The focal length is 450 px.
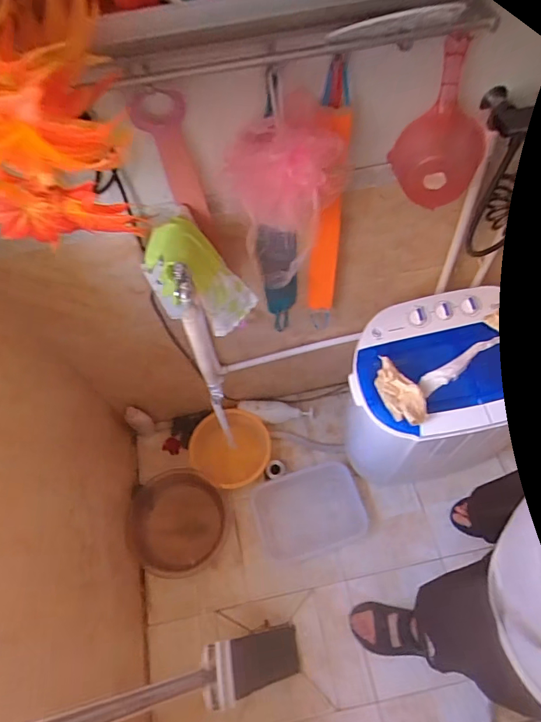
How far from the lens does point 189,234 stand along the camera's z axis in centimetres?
73.9

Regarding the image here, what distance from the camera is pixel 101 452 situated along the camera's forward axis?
1226 millimetres

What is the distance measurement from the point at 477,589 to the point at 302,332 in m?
0.73

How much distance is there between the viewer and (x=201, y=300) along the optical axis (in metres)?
0.74

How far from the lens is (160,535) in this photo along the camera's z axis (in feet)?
4.37

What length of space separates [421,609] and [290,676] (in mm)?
555

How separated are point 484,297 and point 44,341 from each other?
3.348 feet

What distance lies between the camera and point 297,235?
2.396ft

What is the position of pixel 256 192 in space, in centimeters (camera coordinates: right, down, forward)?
(-2.0, -25.0, 66.3)

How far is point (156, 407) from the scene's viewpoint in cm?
138.1

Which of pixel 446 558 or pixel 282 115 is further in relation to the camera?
pixel 446 558

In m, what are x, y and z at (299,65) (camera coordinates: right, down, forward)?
(0.038, -0.378, 0.569)

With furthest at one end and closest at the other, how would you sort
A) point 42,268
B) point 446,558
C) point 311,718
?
point 446,558 → point 311,718 → point 42,268

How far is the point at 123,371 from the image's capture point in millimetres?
1152

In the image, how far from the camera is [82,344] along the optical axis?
1044 mm

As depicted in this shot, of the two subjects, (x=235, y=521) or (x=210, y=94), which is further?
(x=235, y=521)

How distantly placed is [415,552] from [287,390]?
2.101 feet

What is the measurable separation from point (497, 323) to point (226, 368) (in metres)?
0.71

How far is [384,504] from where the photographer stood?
1.40m

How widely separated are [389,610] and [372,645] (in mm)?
100

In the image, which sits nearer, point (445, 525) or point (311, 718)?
point (311, 718)

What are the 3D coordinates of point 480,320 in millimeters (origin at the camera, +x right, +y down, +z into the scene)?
(506, -98, 1072)

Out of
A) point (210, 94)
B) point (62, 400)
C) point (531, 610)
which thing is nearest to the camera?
point (531, 610)
